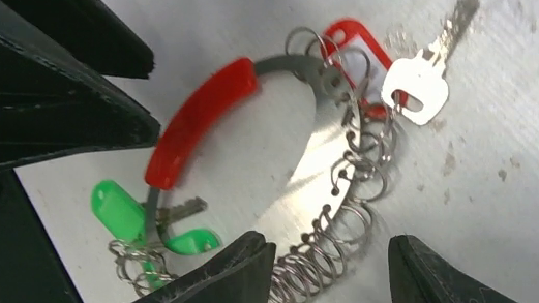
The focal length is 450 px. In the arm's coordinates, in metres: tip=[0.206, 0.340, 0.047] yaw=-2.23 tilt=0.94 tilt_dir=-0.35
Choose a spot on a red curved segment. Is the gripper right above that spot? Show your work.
Red curved segment: pixel (232, 84)
Going straight down, the gripper lands at: (370, 229)
Error right in the image ≈ -0.065 m
Error up in the image ≈ 0.066 m
Image right, in the arm's axes = (cos(yaw), sin(yaw)) = (cos(-2.23), sin(-2.23)) = (-0.612, -0.790)
Image up, in the arm's axes = (-sin(yaw), cos(yaw)) = (0.790, -0.612)
Move = error right * image right + error up * image up = -0.065 * (-0.612, -0.790) + 0.066 * (0.790, -0.612) = (0.092, 0.011) m
Target = tip + move = (0.206, 0.340) + (0.092, 0.011) = (0.298, 0.351) m
Length of the move = sqrt(0.092^2 + 0.011^2) = 0.093 m
Lined up (within 0.02 m)? 0.093 >= 0.02, so no
